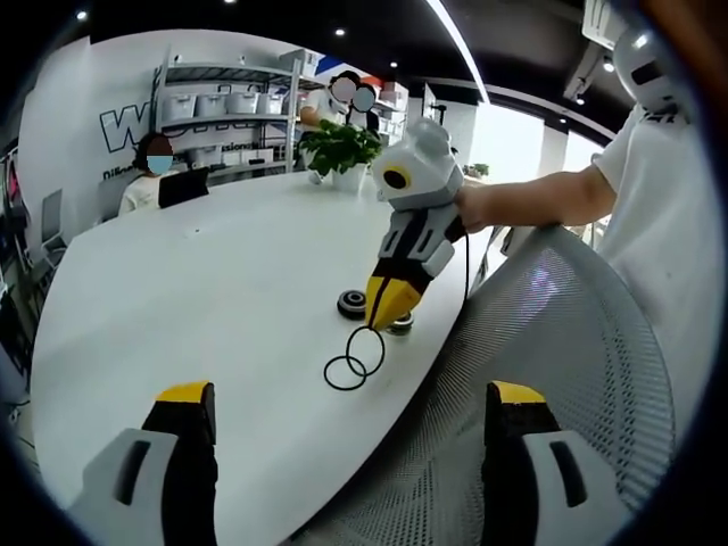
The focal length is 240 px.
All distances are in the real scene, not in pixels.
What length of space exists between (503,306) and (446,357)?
101 mm

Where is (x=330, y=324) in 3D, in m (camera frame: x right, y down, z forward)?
(-0.035, 0.060, 0.296)

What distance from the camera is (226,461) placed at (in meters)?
0.132

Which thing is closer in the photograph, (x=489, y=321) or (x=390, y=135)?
(x=489, y=321)

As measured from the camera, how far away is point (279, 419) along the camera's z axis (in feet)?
0.590

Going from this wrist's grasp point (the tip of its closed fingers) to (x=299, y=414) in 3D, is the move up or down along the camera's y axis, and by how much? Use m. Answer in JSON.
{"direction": "down", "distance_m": 0.066}

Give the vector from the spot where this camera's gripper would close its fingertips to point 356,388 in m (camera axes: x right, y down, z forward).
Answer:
(-0.006, 0.052, 0.104)

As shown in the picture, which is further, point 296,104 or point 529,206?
point 296,104

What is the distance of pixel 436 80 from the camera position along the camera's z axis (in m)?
3.767

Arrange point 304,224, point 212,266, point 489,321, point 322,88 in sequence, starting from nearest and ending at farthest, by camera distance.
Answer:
point 489,321 < point 212,266 < point 304,224 < point 322,88

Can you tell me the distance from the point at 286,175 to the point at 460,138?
16.542 ft

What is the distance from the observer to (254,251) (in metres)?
0.438

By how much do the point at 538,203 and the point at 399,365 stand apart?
0.899 feet

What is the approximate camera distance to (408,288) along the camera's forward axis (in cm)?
19.7

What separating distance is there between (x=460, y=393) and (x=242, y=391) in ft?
0.715

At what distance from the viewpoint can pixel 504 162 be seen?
13.874 feet

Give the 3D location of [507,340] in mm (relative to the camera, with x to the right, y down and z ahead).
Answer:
(163, 70, 220)

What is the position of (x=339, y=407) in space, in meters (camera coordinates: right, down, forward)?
(-0.018, 0.122, 0.199)

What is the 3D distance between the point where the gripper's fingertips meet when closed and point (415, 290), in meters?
0.107

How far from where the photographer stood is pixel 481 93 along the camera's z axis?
340.3cm

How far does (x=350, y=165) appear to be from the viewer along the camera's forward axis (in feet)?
2.877

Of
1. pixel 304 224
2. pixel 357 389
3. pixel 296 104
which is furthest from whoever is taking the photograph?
pixel 296 104

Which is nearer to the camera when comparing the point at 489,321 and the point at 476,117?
the point at 489,321

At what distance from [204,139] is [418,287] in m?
2.960

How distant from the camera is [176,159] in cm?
181.2

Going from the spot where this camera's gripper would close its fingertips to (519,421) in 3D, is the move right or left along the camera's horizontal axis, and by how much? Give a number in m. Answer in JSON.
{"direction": "right", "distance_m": 0.058}

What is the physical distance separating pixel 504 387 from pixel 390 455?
0.137 m
